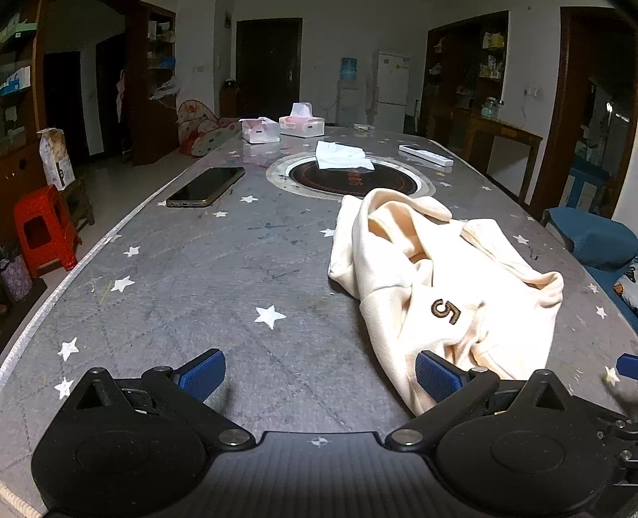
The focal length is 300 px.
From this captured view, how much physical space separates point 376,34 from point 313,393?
523.8 centimetres

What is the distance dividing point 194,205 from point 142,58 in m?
3.72

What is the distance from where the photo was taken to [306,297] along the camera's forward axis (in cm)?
25.0

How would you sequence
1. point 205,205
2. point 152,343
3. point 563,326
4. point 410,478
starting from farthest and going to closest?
point 205,205
point 563,326
point 152,343
point 410,478

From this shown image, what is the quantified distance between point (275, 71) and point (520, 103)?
144.17 inches

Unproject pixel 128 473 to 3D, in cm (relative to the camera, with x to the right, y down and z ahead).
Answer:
(-3.8, 3.8, 4.0)

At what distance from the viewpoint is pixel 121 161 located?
3.35 metres

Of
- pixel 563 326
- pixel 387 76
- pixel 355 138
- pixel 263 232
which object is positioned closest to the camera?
pixel 563 326

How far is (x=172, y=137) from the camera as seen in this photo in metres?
3.42

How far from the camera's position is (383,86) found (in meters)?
3.70

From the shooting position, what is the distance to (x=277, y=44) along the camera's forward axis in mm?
3581

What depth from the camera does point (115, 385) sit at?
73 millimetres

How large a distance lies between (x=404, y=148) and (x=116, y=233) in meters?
0.71

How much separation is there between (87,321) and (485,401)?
0.965 feet

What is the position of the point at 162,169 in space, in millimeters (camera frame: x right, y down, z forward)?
(-1771, -1236, 2817)

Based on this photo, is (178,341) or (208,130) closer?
(178,341)

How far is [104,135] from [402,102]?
4.66m

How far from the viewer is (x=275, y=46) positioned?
3598mm

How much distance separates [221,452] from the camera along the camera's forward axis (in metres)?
0.06

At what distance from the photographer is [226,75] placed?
140.16 inches

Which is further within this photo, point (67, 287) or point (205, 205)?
point (205, 205)

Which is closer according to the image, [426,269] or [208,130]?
[426,269]

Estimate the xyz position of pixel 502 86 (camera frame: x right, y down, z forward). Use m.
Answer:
(1.838, -1.963, 2.086)
